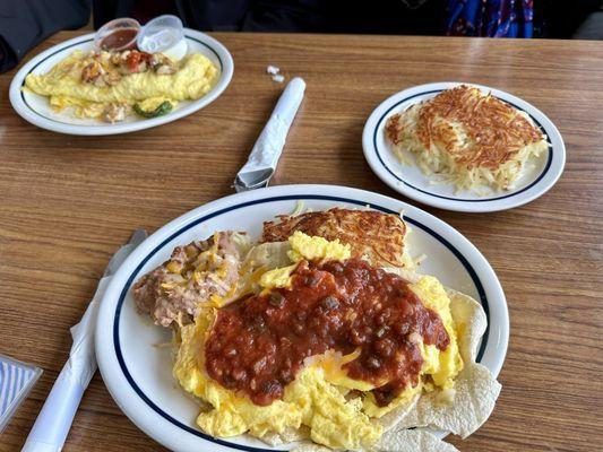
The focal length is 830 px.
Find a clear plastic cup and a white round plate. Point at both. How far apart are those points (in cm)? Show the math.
Clear plastic cup: at (163, 37), depth ≈ 112.5 cm
White round plate: at (131, 123), depth ≈ 98.4 cm
Difference across the image ≈ 13.5 cm
Depth difference = 112.5 - 98.4 = 14.1 cm
Straight-line distance = sqrt(difference across the image^2 + depth difference^2) = sqrt(13.5^2 + 14.1^2) = 19.5 cm
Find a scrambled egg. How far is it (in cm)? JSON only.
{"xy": [315, 377], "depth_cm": 69.1}
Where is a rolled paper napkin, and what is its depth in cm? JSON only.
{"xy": [270, 139], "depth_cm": 93.1}
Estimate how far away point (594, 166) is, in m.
0.894
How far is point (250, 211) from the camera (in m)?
0.853
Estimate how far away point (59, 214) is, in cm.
90.5
